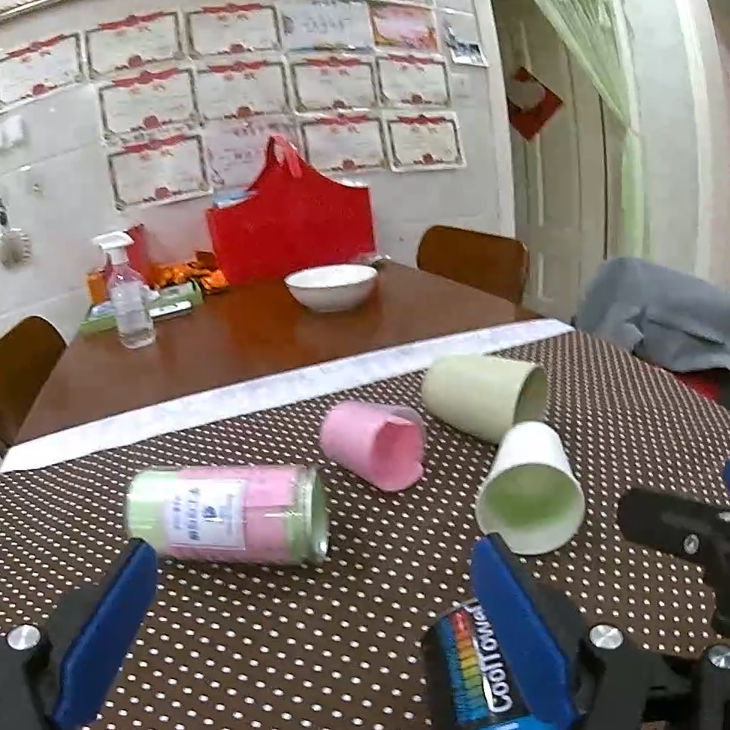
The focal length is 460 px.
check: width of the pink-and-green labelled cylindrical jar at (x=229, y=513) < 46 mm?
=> nope
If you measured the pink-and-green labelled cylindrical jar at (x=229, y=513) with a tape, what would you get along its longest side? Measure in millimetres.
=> Roughly 145 mm at its longest.
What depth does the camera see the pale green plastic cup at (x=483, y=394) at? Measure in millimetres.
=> Somewhere near 370 mm.
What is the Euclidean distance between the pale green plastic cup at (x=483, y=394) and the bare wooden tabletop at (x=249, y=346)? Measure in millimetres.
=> Roughly 423 mm.
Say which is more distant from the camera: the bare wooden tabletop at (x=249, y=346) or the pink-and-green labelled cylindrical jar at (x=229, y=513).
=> I think the bare wooden tabletop.
